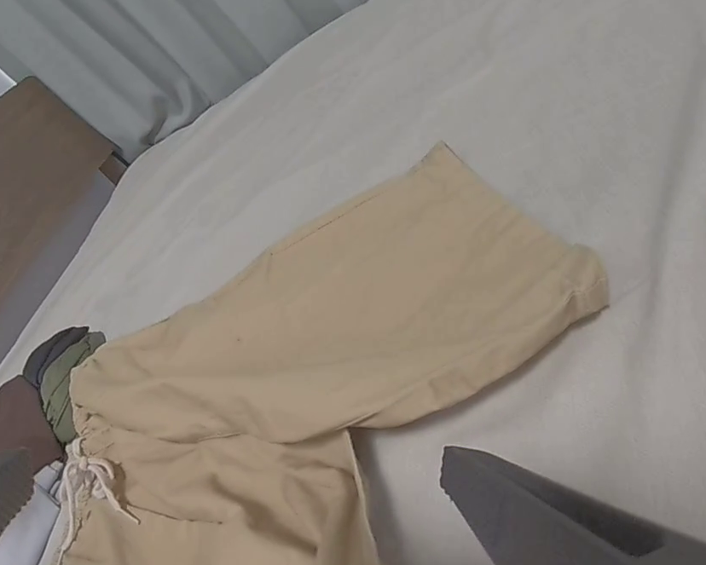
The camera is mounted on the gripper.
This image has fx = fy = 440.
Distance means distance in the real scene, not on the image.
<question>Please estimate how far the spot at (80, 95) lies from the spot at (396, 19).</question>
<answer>About 98.8 centimetres</answer>
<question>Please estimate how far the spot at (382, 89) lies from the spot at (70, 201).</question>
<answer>About 101.5 centimetres</answer>
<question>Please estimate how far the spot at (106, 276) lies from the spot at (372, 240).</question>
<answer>About 58.0 centimetres</answer>
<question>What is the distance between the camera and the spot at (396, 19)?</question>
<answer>About 73.3 centimetres</answer>
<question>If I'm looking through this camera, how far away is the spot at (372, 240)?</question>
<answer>About 37.0 centimetres</answer>
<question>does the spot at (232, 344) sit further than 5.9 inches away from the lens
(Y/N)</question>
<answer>Y</answer>
